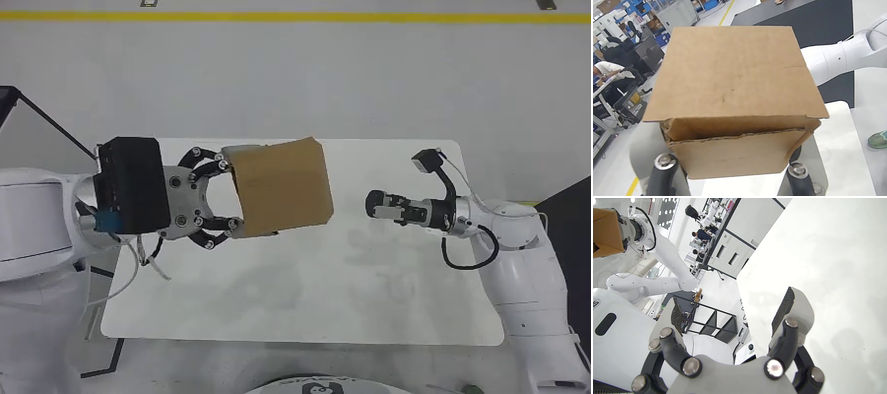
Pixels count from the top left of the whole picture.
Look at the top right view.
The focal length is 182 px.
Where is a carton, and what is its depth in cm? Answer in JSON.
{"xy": [731, 93], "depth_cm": 8.6}
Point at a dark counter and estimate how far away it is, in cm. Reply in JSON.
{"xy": [811, 12], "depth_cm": 97.8}
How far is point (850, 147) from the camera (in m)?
0.592
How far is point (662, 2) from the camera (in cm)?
550.3
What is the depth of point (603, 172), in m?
2.467
